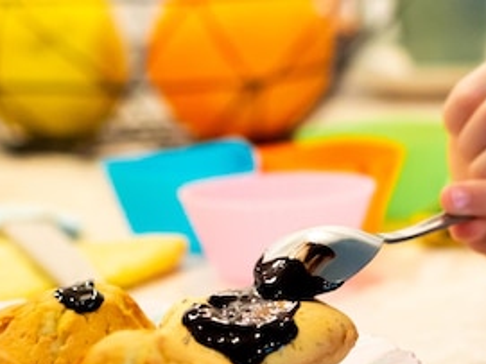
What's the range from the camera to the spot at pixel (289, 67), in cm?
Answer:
107.9
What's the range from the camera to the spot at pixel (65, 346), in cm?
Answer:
61.1
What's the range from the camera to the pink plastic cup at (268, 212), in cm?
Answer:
79.7
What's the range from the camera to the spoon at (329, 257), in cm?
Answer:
67.3
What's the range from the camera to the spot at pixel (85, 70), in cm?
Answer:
108.8
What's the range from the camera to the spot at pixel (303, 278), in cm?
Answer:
65.4
